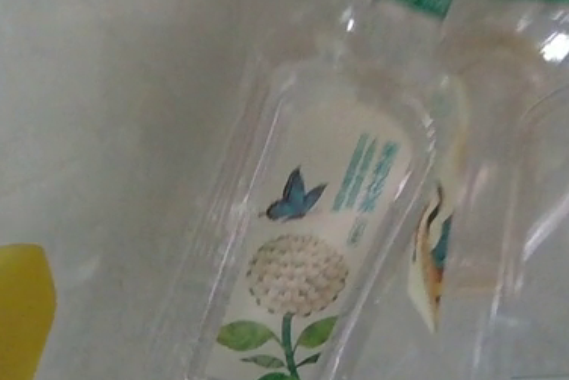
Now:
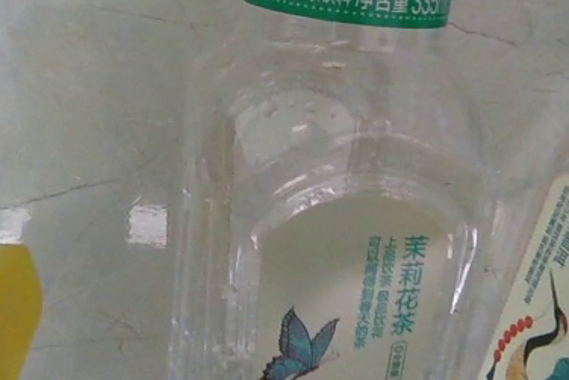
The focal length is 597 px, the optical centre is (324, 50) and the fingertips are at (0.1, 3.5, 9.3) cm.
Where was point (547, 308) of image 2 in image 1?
[435, 188]
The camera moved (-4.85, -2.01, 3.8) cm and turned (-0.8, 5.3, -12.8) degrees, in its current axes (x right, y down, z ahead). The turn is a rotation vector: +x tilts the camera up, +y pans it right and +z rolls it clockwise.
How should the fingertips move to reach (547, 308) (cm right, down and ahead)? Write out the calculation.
In image 1: (435, 188)
Lens distortion: small
Without the rotation = (435, 188) rotated by (0.8, -5.3, 12.8) degrees = (347, 193)
Parallax in x = 347 - 547 = -200 px
Pixels from centre = 347 - 324 = 23 px
Depth = (focal length * move right - pixels from centre * move ahead) / parallax = (597 * (-4.85) - 23 * 3.8) / (-200) = (-2895.45 - 87.4) / (-200) = -2982.85 / (-200) = 14.9 cm
Right of the camera = (x - centre x) * depth / focal length = (547 - 324) * 14.9 / 597 = 5.6 cm
Down from the camera = (y - centre y) * depth / focal length = (308 - 50) * 14.9 / 597 = 6.4 cm
From the fingertips = (right, down, depth) - fingertips = (5.6, 6.4, 14.9) - (0.1, 3.5, 9.3) = (5.5, 2.9, 5.6) cm
Would the fingertips close on that exact spot? no
